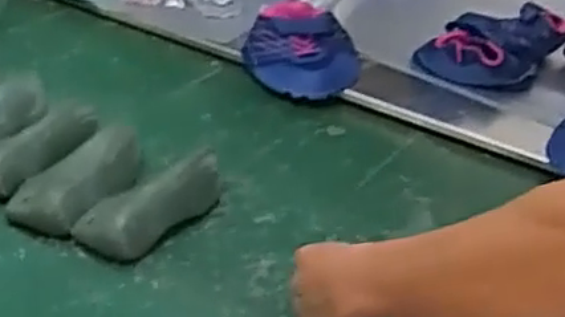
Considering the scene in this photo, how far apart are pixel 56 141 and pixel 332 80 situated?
44.4 cm

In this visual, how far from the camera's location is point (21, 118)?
3.458ft

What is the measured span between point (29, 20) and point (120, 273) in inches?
27.54

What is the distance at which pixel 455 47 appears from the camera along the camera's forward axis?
1304 millimetres

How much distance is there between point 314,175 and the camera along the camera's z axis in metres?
1.077

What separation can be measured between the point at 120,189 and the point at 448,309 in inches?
18.40

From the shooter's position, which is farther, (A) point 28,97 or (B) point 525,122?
(B) point 525,122

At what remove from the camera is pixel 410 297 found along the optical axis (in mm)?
622

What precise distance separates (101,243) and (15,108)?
278 millimetres

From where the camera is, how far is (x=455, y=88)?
131.2cm

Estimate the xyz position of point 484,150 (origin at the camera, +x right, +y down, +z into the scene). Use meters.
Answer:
(0.264, -0.009, 1.171)

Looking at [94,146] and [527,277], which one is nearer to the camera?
[527,277]

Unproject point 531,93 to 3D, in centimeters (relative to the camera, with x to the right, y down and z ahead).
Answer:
(36.0, -9.3, 131.0)

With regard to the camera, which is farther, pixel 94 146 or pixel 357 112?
pixel 357 112

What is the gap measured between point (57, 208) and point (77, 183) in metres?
0.037

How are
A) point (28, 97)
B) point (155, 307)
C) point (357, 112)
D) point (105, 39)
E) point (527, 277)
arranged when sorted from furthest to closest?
1. point (105, 39)
2. point (357, 112)
3. point (28, 97)
4. point (155, 307)
5. point (527, 277)

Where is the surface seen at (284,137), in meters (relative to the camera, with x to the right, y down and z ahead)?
(0.002, -0.028, 1.161)

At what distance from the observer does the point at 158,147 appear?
3.539 feet

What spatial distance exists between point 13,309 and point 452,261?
0.435 meters

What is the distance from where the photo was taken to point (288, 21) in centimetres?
131.3

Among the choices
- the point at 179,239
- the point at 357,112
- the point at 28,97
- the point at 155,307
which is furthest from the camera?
the point at 357,112

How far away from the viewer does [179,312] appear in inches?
32.77

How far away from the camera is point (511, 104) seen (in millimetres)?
1310
